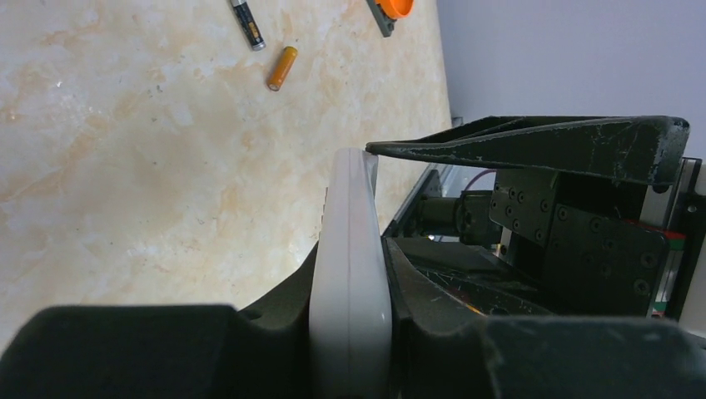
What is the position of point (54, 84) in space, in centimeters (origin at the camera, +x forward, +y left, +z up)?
(17.2, 14.7, 5.6)

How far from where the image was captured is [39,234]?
170 millimetres

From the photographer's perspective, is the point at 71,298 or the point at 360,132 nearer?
the point at 71,298

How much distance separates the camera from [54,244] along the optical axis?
0.573ft

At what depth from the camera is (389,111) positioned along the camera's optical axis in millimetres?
490

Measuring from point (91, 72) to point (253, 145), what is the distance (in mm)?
116

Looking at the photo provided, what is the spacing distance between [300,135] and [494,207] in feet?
0.627

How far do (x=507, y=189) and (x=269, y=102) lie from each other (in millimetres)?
198

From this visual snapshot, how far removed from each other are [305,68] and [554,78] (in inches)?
21.52

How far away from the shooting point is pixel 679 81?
1.933ft

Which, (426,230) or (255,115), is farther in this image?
(426,230)

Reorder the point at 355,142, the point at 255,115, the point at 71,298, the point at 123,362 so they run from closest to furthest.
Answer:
the point at 123,362, the point at 71,298, the point at 255,115, the point at 355,142

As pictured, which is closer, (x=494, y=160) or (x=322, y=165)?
(x=494, y=160)

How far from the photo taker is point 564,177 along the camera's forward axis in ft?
0.541

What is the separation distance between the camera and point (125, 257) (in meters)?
0.203

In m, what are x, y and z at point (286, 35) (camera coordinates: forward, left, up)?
(0.311, 0.063, 0.143)

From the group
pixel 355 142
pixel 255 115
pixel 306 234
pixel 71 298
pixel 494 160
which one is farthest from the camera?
pixel 355 142

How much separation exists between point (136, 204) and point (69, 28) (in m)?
0.094

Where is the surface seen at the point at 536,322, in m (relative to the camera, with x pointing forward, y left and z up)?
(0.035, -0.018, -0.012)

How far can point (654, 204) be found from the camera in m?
0.129

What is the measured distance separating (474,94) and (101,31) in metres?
0.694

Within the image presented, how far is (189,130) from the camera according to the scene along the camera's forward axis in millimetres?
235

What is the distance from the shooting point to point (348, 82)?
39.7 centimetres
